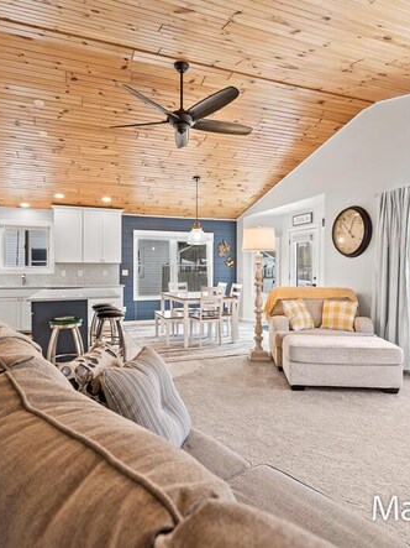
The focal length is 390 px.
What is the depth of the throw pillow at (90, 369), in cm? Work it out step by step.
Endpoints: (57, 366), (122, 361)
Physical span ≈ 22.1 cm
Apparent span = √((122 - 57)² + (366 - 361)²) = 65 px
Distance = focal length · physical span / apparent span = 390 · 22.1 / 65 = 132.6 cm
